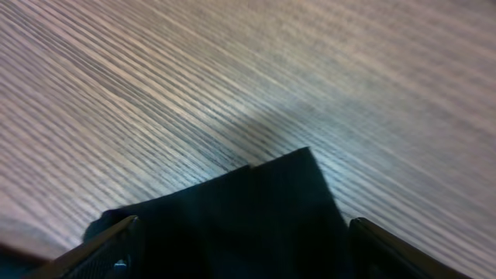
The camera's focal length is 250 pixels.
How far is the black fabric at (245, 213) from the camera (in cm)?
13.4
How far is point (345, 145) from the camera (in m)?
0.14
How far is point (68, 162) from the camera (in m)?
0.14
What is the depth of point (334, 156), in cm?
13.7
